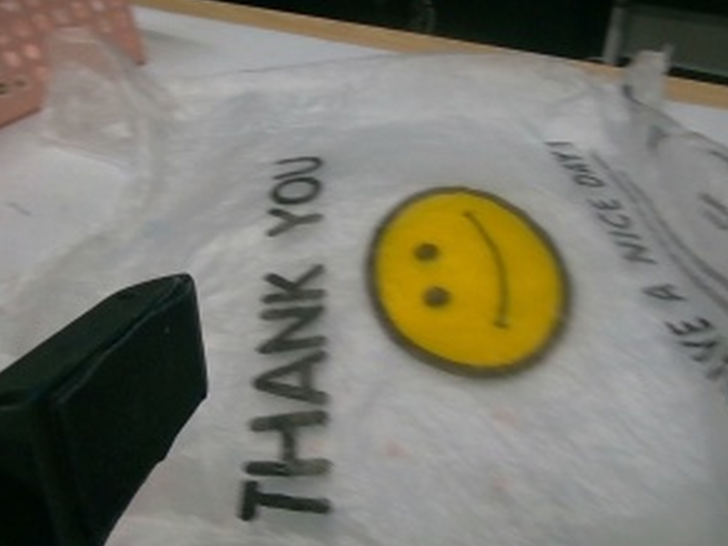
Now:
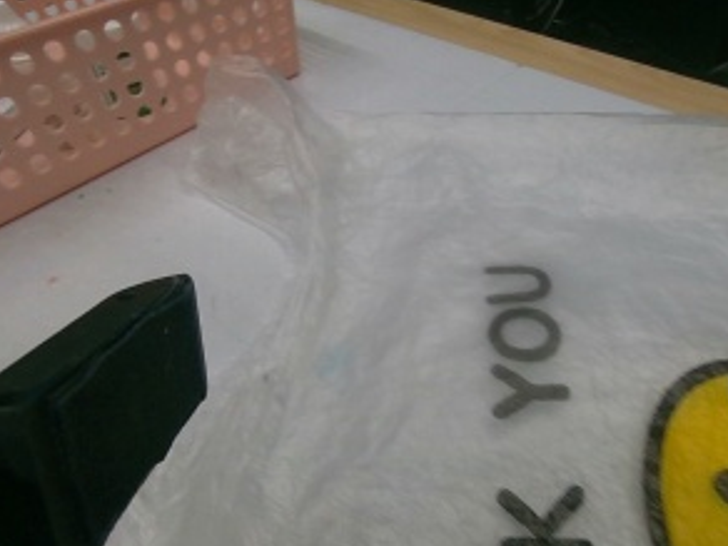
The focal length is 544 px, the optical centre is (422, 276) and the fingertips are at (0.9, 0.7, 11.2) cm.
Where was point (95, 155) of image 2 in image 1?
out of view
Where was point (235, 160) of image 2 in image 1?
[82, 116]
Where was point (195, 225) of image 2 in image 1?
[51, 166]
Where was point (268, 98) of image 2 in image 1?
[101, 60]
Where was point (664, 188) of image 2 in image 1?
[419, 102]
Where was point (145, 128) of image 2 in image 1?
[2, 102]
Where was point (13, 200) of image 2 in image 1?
out of view
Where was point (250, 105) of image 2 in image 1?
[87, 68]
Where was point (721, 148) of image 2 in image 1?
[461, 71]
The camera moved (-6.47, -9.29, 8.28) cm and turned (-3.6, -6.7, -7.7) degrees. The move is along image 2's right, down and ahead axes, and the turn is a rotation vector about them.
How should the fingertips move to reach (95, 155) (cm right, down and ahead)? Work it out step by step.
Same point in image 1: out of view, so can't triangulate
Depth by eye ≈ 28.7 cm
Right of the camera = (x - centre x) × depth / focal length = (95 - 422) × 28.7 / 544 = -17.3 cm
Down from the camera = (y - centre y) × depth / focal length = (155 - 276) × 28.7 / 544 = -6.4 cm
Offset = (right, down, depth) - fingertips = (-17.3, -6.4, 28.7) - (0.9, 0.7, 11.2) = (-18.2, -7.1, 17.5) cm
Between the fingers? no
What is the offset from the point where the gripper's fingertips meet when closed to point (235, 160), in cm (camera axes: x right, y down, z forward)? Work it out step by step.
Same point in image 1: (82, 116)
Lens distortion: small
Without the rotation = (82, 116) rotated by (3.6, 6.7, 7.7) degrees = (183, 51)
Shift in y = 51 - 160 = -109 px
Pixels from centre = 51 - 276 = -225 px
Depth = (focal length × move down - pixels from centre × move ahead) / shift = (544 × (-9.29) - (-225) × 8.28) / (-109) = (-5053.76 - (-1863)) / (-109) = -3190.76 / (-109) = 29.3 cm
Right of the camera = (x - centre x) × depth / focal length = (235 - 422) × 29.3 / 544 = -10.1 cm
Down from the camera = (y - centre y) × depth / focal length = (160 - 276) × 29.3 / 544 = -6.2 cm
Offset = (right, down, depth) - fingertips = (-10.1, -6.2, 29.3) - (0.9, 0.7, 11.2) = (-11.0, -6.9, 18.1) cm
Between the fingers? no
